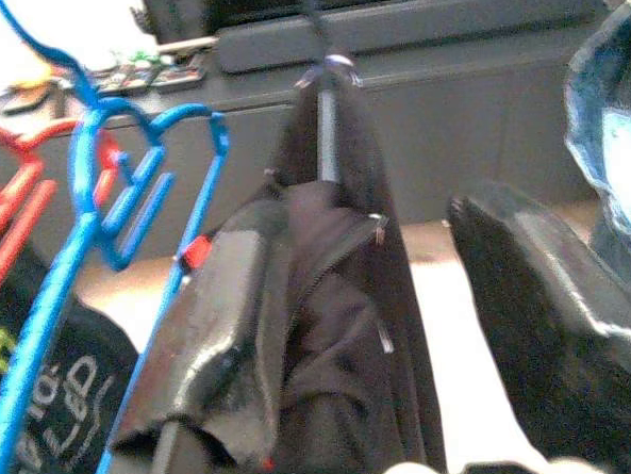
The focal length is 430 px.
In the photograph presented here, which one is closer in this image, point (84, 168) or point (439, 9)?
point (84, 168)

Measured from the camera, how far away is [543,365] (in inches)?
2.47

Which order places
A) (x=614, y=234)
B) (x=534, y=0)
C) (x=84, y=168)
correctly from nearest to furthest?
(x=84, y=168), (x=614, y=234), (x=534, y=0)

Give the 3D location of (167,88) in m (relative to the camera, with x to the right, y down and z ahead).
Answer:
(-0.283, -0.283, 0.814)

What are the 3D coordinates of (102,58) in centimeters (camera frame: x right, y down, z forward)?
(-51.2, -43.1, 102.4)

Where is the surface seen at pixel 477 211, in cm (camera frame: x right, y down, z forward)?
(3.1, -0.5, 8.0)

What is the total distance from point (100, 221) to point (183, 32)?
0.886 meters

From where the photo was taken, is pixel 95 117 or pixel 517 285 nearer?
pixel 517 285

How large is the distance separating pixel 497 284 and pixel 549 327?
1.4cm

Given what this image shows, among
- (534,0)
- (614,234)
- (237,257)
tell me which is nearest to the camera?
(237,257)

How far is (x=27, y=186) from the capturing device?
24.1 centimetres

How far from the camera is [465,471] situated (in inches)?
2.12

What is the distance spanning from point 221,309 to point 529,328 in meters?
0.046

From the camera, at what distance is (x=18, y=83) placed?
988 millimetres

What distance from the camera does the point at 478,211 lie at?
8.0 centimetres

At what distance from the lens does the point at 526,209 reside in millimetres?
73

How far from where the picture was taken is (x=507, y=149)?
0.781 m

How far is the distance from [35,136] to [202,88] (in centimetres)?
58.3

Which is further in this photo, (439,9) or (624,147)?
(439,9)

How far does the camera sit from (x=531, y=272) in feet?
0.213

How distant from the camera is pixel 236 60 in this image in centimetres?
83.9

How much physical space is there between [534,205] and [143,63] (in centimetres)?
103.3
